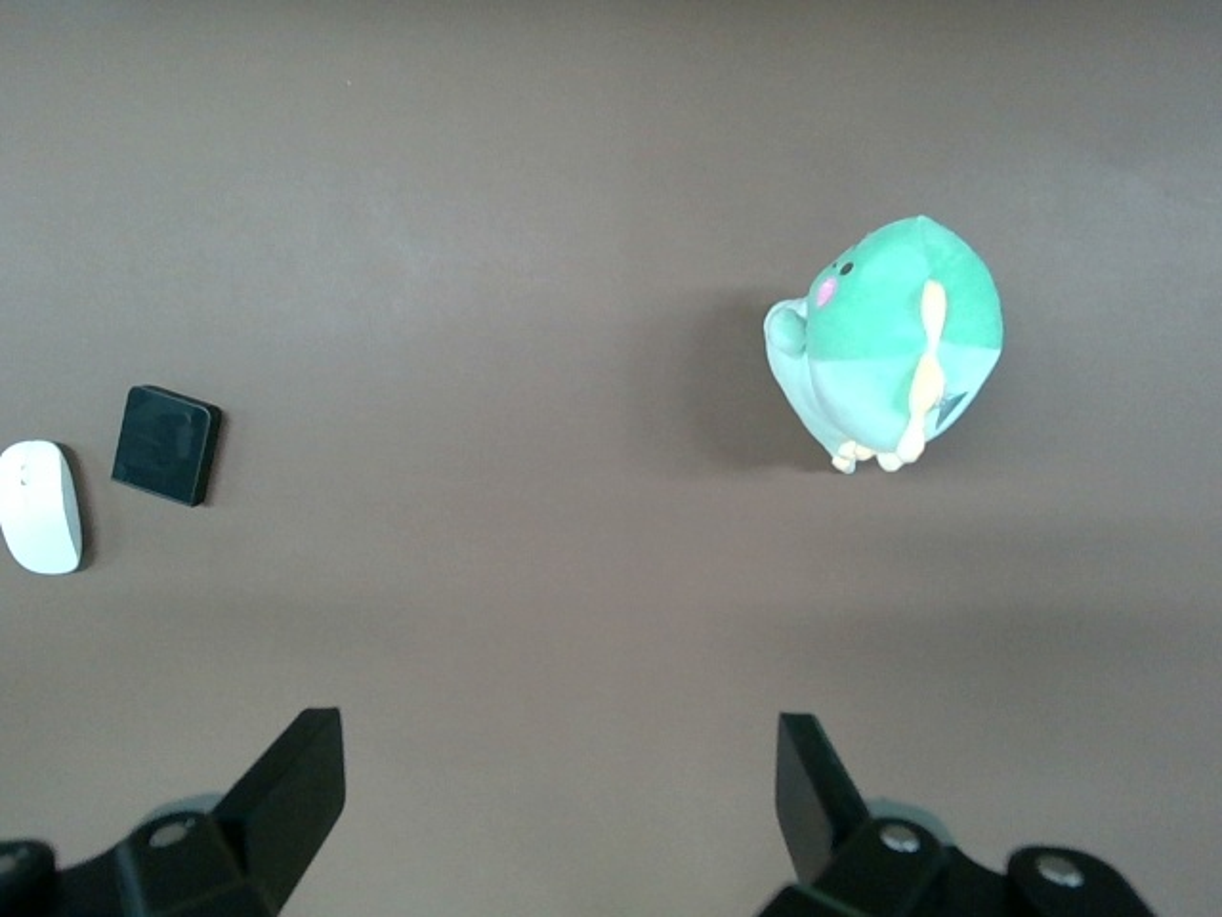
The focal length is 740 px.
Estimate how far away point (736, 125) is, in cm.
54.2
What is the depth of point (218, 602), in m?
0.624
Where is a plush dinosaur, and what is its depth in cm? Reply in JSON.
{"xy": [894, 341], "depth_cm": 38.1}
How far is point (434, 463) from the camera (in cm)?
59.3
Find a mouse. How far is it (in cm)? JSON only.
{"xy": [39, 507], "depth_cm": 60.2}
